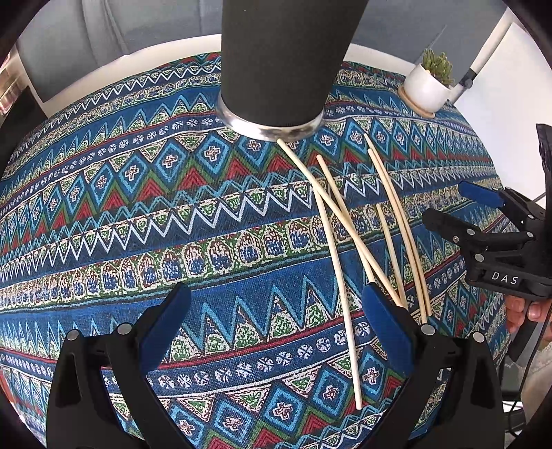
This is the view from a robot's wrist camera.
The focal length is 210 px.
Operator: Do you think point (420, 137) or the cup near (276, 62) is closer to the camera?
Robot: cup near (276, 62)
Operator: Is the loose chopsticks near (336, 262) or point (205, 369) the nearer one?
Robot: point (205, 369)
Operator: What distance is the cloth near (137, 214) from the camera at, in metres? Digits only.
Robot: 0.142
Operator: Q: distance between point (400, 291) and point (355, 254), in metres? Digits only.
Robot: 0.054
Operator: From where this photo was taken, how far away is point (400, 291), in metres? Digits only.
Robot: 0.150
